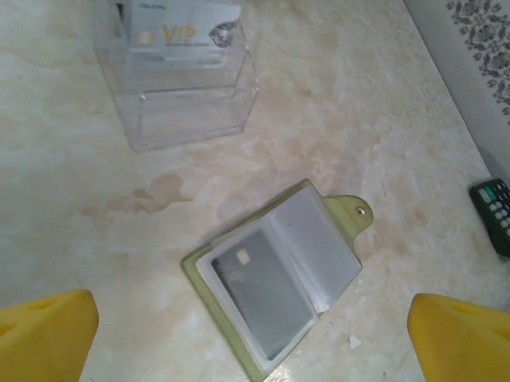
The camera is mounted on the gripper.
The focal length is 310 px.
Could you check if the dark credit card @ (259, 290) is to the left or right of the olive-green card holder @ (339, 213) in this image? Left.
Does the dark credit card @ (259, 290) need to move down or up in the image so that it reaches the olive-green card holder @ (339, 213)? Up.
would the gripper's fingertips end up short of the olive-green card holder @ (339, 213) after going 30 centimeters forward? No.
